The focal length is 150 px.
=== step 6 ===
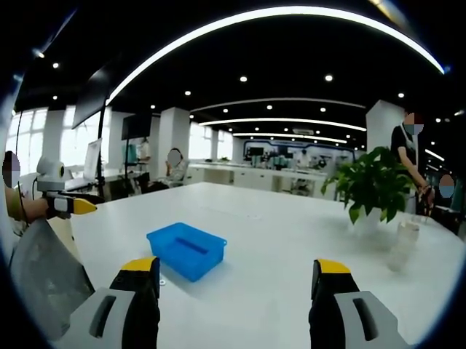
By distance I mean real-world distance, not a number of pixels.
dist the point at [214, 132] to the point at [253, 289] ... 568.6 centimeters.
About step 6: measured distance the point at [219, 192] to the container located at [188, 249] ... 69.8 centimeters.
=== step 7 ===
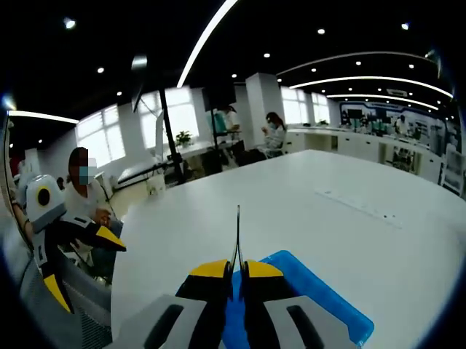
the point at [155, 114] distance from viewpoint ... 341.9 centimeters.
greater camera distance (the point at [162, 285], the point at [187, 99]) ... The point at [187, 99].
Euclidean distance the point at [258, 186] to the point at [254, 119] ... 397.8 centimeters.
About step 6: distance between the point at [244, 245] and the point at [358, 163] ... 46.3 centimeters.
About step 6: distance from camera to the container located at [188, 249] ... 36.5 centimeters.
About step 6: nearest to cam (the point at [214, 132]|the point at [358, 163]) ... The point at [358, 163].
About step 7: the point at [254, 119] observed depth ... 399.7 centimeters.
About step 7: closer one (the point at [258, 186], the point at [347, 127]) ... The point at [258, 186].
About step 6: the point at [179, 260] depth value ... 26.0 centimeters.
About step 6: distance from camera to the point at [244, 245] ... 41.1 centimeters.
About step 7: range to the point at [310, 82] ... 376.4 centimeters.
